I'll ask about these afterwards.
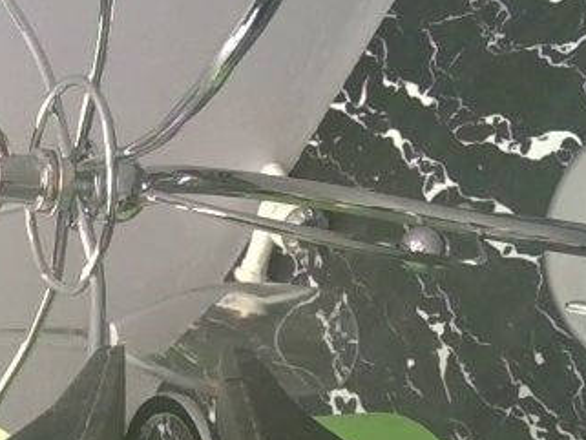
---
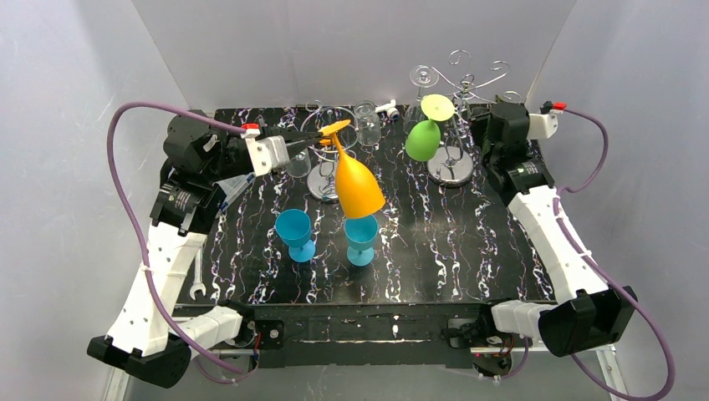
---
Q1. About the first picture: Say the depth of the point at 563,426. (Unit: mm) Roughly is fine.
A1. The depth is 443 millimeters.

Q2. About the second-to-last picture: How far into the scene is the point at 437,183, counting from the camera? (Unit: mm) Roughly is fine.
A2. The camera is 537 millimeters from the point at 437,183.

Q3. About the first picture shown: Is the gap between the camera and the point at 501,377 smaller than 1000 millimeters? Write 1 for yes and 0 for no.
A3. 1

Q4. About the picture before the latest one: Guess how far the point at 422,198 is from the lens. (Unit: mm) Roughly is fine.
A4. It's about 543 millimeters away.

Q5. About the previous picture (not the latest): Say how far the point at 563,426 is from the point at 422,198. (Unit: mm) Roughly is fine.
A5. Roughly 172 millimeters.

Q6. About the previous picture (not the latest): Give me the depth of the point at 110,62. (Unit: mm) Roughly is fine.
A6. 531 millimeters, roughly.

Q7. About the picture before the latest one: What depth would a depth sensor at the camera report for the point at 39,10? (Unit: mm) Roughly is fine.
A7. About 486 millimeters from the camera.

